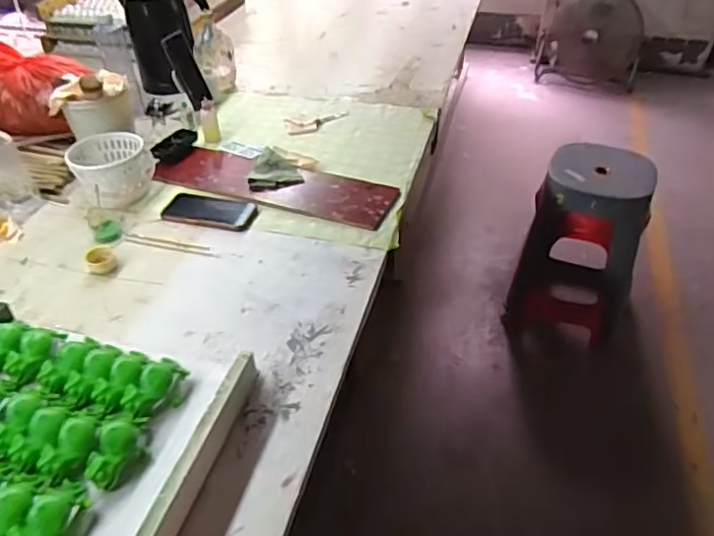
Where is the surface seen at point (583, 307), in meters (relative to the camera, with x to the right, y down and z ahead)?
(0.687, 0.121, 1.803)

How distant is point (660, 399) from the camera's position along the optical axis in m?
1.74

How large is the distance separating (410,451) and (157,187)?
37.31 inches

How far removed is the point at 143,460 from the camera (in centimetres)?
66.8

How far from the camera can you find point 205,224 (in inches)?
40.79

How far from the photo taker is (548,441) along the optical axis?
5.592 ft

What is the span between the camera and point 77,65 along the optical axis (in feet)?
4.41

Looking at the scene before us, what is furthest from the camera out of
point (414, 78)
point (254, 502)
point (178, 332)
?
point (414, 78)

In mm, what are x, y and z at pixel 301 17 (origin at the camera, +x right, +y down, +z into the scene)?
(-191, -862, 2007)

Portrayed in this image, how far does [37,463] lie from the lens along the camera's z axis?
63.9 cm

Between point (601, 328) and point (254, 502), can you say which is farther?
point (601, 328)

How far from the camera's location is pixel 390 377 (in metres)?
1.86

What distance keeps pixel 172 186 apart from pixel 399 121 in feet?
1.74

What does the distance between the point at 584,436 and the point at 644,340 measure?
0.42 meters

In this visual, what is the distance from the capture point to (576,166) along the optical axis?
5.604ft

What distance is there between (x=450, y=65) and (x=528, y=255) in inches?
25.54

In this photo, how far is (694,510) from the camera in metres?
1.53

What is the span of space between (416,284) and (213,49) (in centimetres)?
115.1

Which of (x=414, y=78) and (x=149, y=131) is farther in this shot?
(x=414, y=78)

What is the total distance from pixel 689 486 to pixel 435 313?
0.89 m

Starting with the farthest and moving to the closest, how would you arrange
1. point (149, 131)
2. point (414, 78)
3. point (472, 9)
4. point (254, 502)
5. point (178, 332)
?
point (472, 9)
point (414, 78)
point (149, 131)
point (178, 332)
point (254, 502)

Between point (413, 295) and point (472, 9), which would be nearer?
point (472, 9)

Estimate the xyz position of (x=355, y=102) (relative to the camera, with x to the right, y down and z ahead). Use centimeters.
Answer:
(-0.5, -40.0, 142.1)
